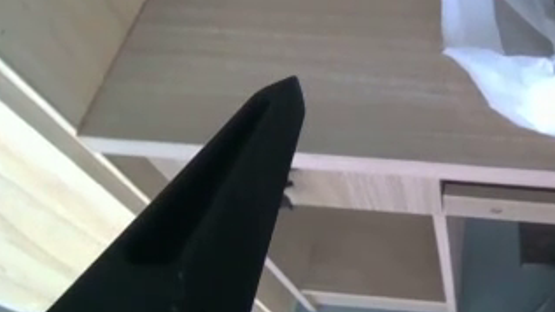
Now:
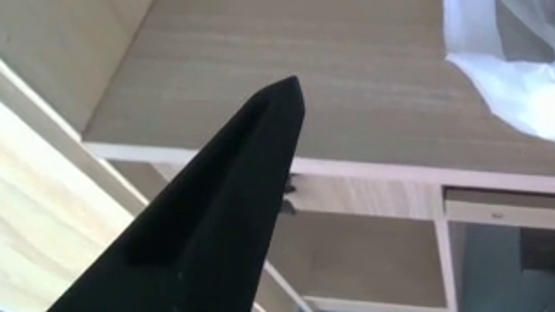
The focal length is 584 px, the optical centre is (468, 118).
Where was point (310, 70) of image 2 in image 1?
[307, 65]
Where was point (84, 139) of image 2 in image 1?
[80, 133]
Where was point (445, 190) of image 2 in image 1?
[443, 184]
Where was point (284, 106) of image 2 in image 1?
on the gripper
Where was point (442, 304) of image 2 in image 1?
[440, 297]
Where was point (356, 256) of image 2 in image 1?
[354, 251]
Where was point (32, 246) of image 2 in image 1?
[29, 241]
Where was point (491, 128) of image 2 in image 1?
[488, 123]
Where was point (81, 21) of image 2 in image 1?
[76, 15]
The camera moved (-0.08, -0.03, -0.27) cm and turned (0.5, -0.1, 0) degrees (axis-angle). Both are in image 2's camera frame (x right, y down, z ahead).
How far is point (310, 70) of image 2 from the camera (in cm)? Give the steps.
Match in image 1: (307, 65)
Lens distortion: small
Without the rotation = (307, 65) rotated by (-0.5, 0.1, 0) degrees = (308, 70)
Shift in x = 308 - 310 = -2 px, too small to triangulate
Depth by eye ≈ 54.5 cm
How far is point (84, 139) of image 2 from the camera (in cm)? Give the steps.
Match in image 1: (80, 133)
Lens distortion: small
Without the rotation = (80, 133) rotated by (-0.5, 0.1, 0) degrees = (81, 138)
Shift in x = 81 - 84 = -3 px, too small to triangulate
Depth by eye ≈ 50.3 cm
